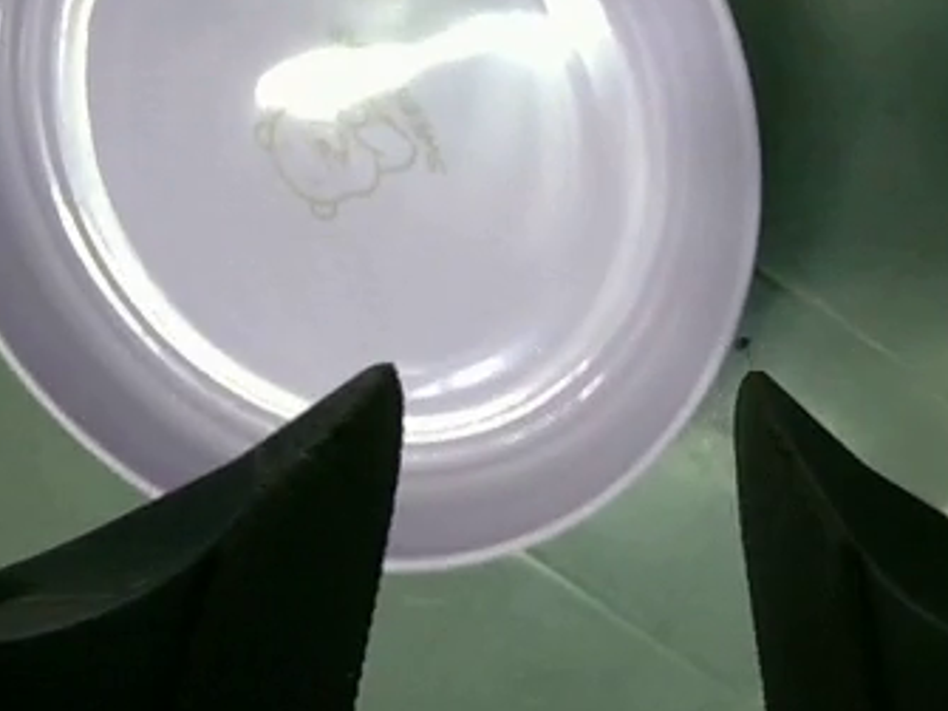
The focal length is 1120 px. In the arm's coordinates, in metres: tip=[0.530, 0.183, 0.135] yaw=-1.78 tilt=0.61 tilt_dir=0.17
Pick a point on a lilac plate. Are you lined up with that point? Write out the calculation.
Lilac plate: at (321, 46)
Spot straight below the gripper: (700, 206)
Offset right in the image ≈ -0.091 m
Offset up in the image ≈ 0.031 m
Image right, in the arm's axes = (cos(yaw), sin(yaw)) = (cos(-1.78), sin(-1.78)) = (-0.208, -0.978)
Image up, in the arm's axes = (-sin(yaw), cos(yaw)) = (0.978, -0.208)
Move = offset right × image right + offset up × image up = -0.091 × (-0.208, -0.978) + 0.031 × (0.978, -0.208) = (0.049, 0.083) m
Target = tip + move = (0.530, 0.183) + (0.049, 0.083) = (0.579, 0.266) m
Distance to move = √(0.049² + 0.083²) = 0.096 m
Lined up (within 0.02 m)? 0.096 ≥ 0.02, so no
